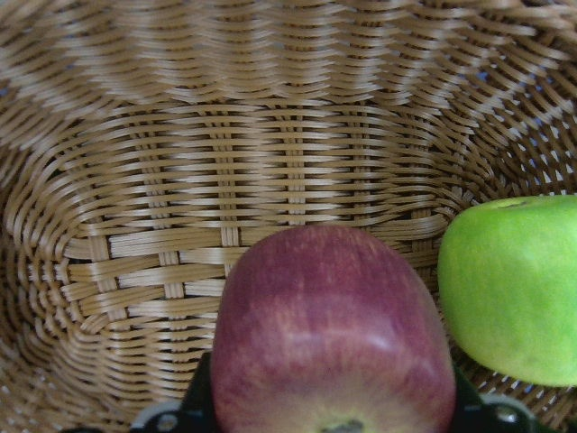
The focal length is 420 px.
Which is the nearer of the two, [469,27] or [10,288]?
[469,27]

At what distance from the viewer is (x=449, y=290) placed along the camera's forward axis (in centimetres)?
19.0

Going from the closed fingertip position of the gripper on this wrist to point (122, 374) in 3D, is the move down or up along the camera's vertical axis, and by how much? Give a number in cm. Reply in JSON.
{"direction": "down", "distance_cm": 2.1}

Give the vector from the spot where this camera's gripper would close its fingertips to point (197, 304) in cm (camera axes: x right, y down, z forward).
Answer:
(-5.8, -1.3, 5.1)

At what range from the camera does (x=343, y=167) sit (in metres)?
0.213

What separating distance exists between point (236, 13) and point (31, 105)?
9.3cm

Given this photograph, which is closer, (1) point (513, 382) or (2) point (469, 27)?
(2) point (469, 27)

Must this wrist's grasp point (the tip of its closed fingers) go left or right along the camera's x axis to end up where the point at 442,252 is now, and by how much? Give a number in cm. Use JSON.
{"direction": "right", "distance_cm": 5.9}

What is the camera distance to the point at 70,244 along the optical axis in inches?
7.87

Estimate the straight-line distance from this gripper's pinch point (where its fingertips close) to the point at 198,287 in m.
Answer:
0.079

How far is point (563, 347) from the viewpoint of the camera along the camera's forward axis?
0.514ft

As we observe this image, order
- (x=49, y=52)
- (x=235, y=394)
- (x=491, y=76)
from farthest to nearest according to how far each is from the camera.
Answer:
(x=491, y=76)
(x=49, y=52)
(x=235, y=394)

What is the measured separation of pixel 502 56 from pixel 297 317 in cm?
14.9

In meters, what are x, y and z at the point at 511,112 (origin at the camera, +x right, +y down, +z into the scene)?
(0.106, -0.050, 0.200)

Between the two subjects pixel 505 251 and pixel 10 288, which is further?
pixel 10 288

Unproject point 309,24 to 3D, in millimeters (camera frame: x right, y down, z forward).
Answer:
(7, -75, 163)

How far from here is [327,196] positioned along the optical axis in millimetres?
212

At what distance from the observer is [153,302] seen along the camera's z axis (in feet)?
0.682

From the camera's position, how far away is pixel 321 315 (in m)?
0.100

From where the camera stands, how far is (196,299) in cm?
21.0

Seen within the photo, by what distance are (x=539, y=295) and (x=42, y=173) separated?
0.217m

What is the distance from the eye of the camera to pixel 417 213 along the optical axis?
0.222 m

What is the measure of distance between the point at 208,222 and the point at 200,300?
4.0 cm

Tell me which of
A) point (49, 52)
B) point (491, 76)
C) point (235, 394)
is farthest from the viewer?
point (491, 76)

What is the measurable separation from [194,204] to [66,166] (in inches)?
2.37

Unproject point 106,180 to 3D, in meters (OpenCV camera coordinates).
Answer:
(-0.087, -0.017, 0.198)

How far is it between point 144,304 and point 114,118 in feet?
0.297
